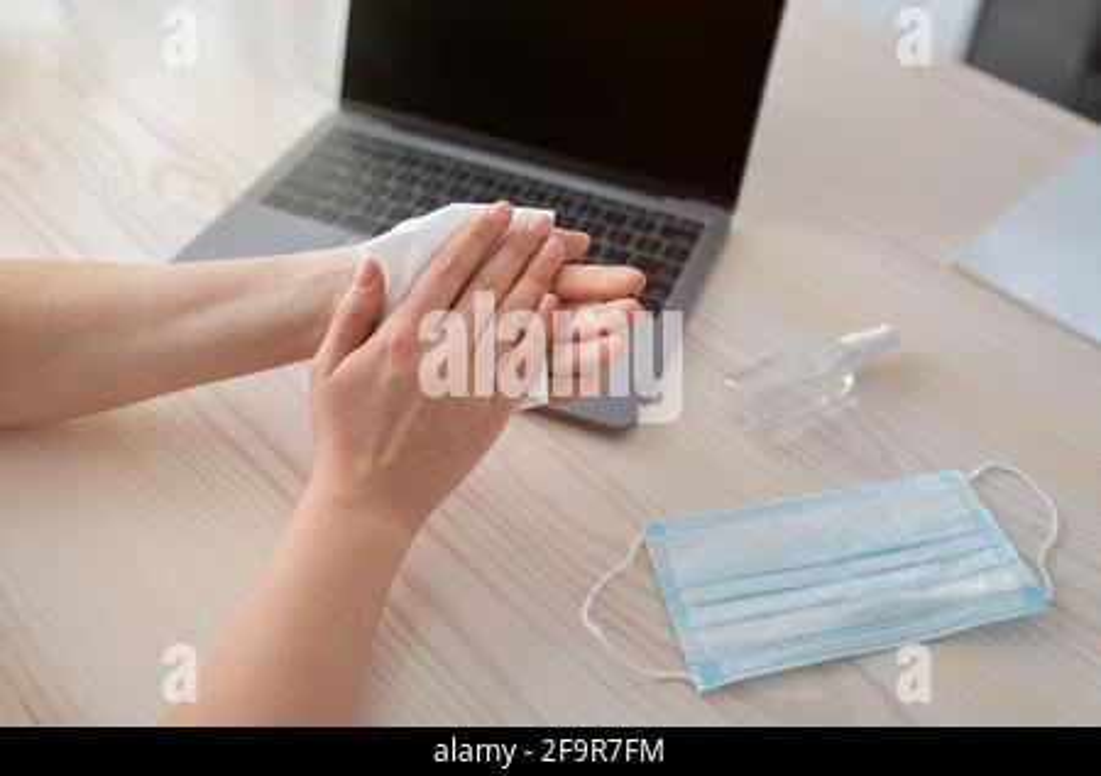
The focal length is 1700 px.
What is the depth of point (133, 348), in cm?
81.4
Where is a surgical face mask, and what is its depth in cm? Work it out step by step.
Location: (835, 578)
Edge pixels: (581, 618), (1055, 534)
Span in the image = sqrt((1055 - 581)**2 + (618 - 534)**2) = 481 px
Actual span ~ 21.9 cm
Distance = focal length * actual span / span in the image = 1700 * 21.9 / 481 = 77.4 cm
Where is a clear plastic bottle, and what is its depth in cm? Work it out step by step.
Location: (806, 378)
Edge pixels: (735, 412), (896, 334)
Span in the image = sqrt((896 - 735)**2 + (412 - 334)**2) = 179 px
Actual span ~ 9.2 cm
Distance = focal length * actual span / span in the image = 1700 * 9.2 / 179 = 87.4 cm
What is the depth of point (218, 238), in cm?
92.1
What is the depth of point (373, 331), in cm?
78.9
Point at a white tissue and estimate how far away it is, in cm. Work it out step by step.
Location: (422, 248)
Edge pixels: (397, 226), (546, 373)
Span in the image = sqrt((546 - 397)**2 + (373 - 226)**2) = 209 px
Actual span ~ 9.8 cm
Distance = focal length * actual span / span in the image = 1700 * 9.8 / 209 = 79.7 cm
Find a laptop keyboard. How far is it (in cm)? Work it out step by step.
Location: (439, 182)
Edge pixels: (297, 167), (693, 246)
Span in the image = sqrt((693 - 297)**2 + (246 - 167)**2) = 404 px
Actual span ~ 22.8 cm
Distance = focal length * actual span / span in the image = 1700 * 22.8 / 404 = 95.9 cm
